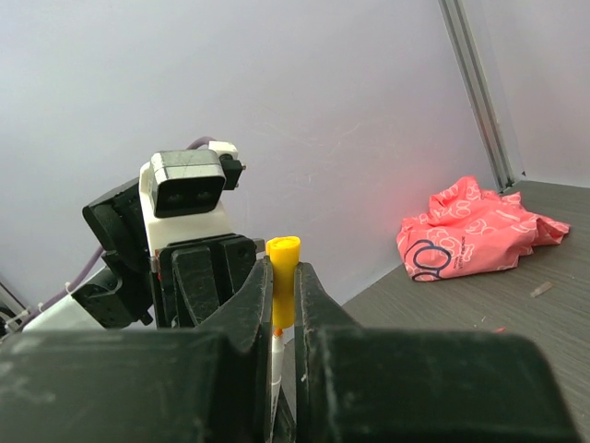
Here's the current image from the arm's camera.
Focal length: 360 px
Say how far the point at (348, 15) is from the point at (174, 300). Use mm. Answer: Going straight from the point at (348, 15) to the point at (174, 300) covers 674 millimeters.
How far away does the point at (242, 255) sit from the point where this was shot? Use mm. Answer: As far as I can tell, the point at (242, 255) is 241 millimeters from the camera.
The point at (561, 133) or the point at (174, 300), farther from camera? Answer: Out of the point at (561, 133) and the point at (174, 300), the one further from the camera is the point at (561, 133).
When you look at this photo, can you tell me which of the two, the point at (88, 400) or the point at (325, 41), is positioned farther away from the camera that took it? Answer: For the point at (88, 400) versus the point at (325, 41), the deeper object is the point at (325, 41).
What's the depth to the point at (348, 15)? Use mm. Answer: The photo places the point at (348, 15) at a depth of 693 millimeters.
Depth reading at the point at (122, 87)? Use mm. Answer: The photo places the point at (122, 87) at a depth of 605 millimeters.
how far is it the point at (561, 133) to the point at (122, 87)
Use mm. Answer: The actual distance between the point at (561, 133) and the point at (122, 87) is close to 828 millimeters.
